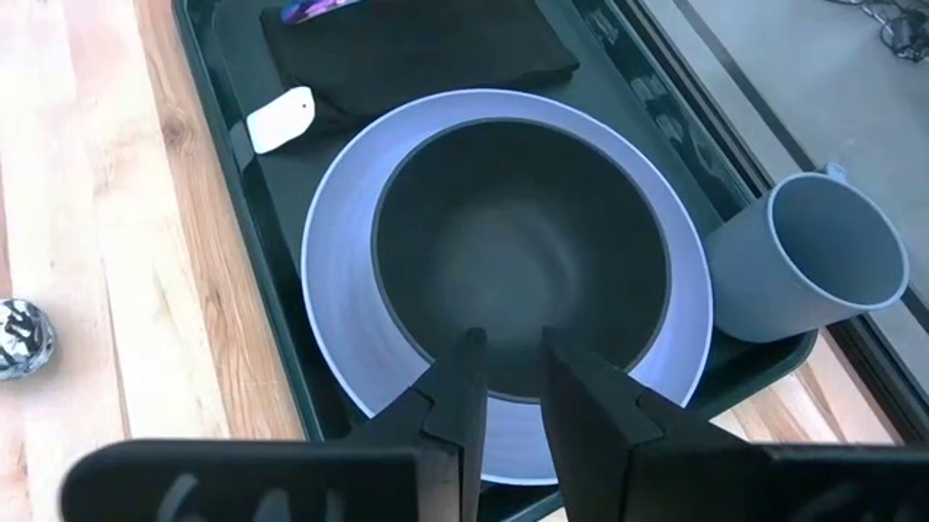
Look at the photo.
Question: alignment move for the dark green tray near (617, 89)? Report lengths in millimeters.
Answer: Correction is 120 mm to the right and 55 mm up.

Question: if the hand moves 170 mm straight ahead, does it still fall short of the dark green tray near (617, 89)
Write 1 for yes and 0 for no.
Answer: 1

